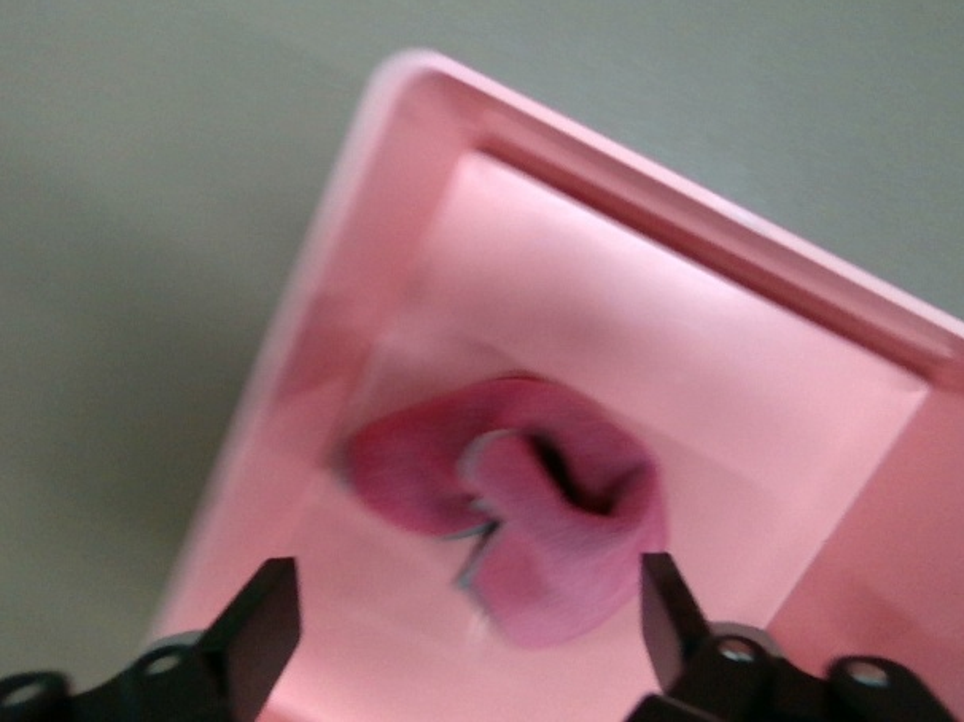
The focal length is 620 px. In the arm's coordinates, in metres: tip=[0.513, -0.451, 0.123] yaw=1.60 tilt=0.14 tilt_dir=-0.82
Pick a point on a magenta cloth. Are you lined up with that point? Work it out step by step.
Magenta cloth: pixel (514, 460)
Going straight down, the gripper lands at: (506, 447)
Offset right in the picture ≈ 0.004 m
Offset up in the picture ≈ -0.004 m
Picture right, in the arm's axes = (cos(yaw), sin(yaw)) = (cos(1.60), sin(1.60)) = (-0.029, 1.000)
Picture up, in the arm's axes = (-sin(yaw), cos(yaw)) = (-1.000, -0.029)
Move = offset right × picture right + offset up × picture up = 0.004 × (-0.029, 1.000) + (-0.004) × (-1.000, -0.029) = (0.004, 0.004) m
New position = tip + move = (0.513, -0.451) + (0.004, 0.004) = (0.517, -0.447) m
Length of the move = √(0.004² + 0.004²) = 0.006 m
Lined up (within 0.02 m)? 0.006 < 0.02, so yes
